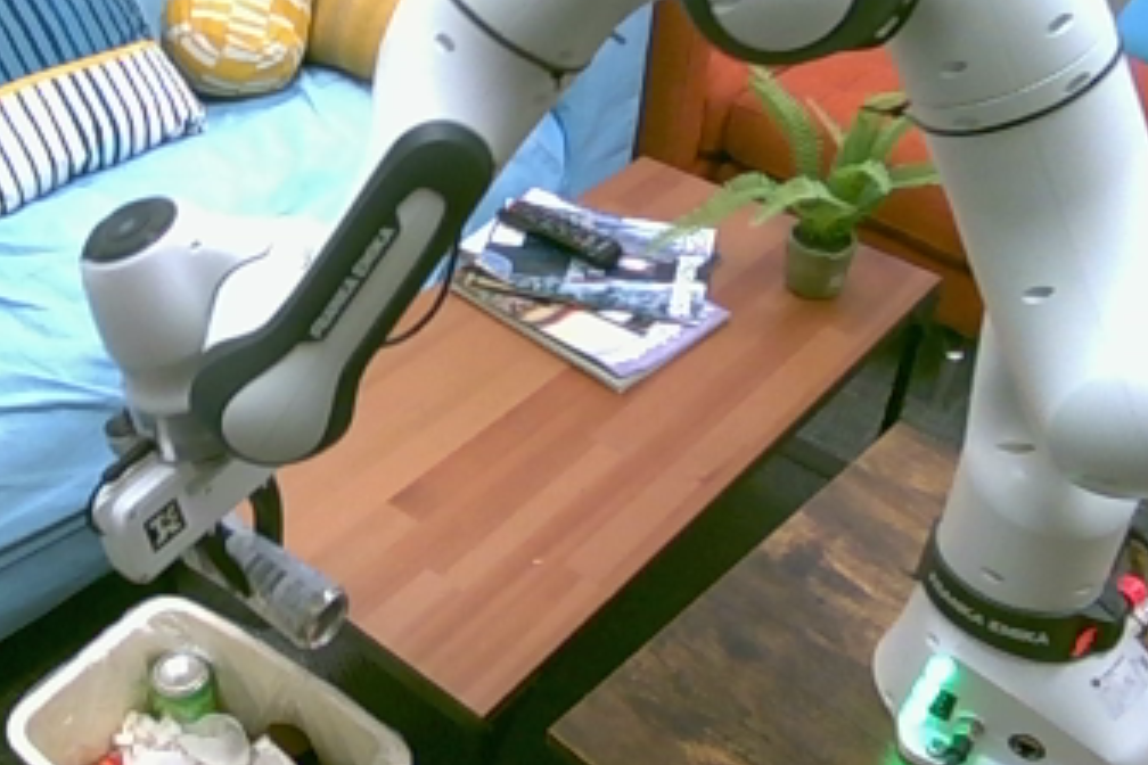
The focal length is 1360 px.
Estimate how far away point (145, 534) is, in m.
0.95
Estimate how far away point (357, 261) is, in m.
0.78
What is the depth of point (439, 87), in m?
0.76
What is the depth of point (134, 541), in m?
0.95
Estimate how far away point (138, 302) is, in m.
0.86
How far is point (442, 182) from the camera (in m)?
0.76
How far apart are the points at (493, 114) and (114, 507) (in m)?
0.39
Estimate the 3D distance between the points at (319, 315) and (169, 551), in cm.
28.0
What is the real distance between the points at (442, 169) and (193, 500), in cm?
35.6
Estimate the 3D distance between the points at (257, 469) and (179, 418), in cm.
11.7
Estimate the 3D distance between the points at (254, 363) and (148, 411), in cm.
15.2
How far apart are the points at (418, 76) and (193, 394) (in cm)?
28.6
